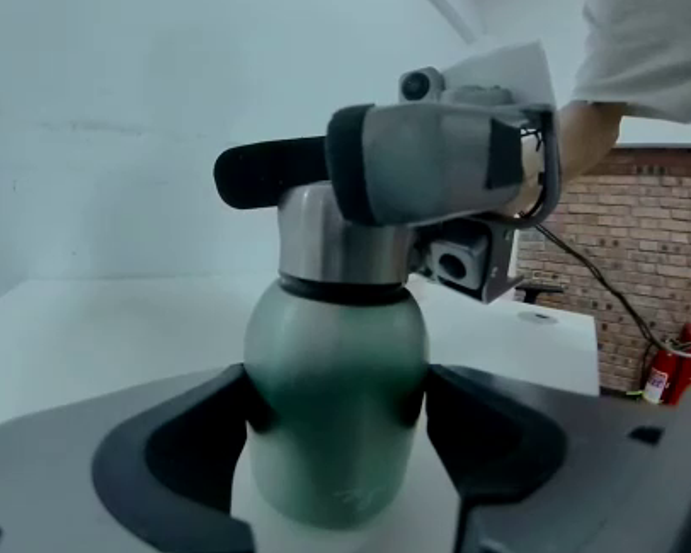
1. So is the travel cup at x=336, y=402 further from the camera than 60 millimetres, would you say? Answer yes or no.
yes
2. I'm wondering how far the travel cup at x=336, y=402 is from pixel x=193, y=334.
About 233 millimetres, straight-line.
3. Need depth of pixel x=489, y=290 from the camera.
Estimated at 145 millimetres.
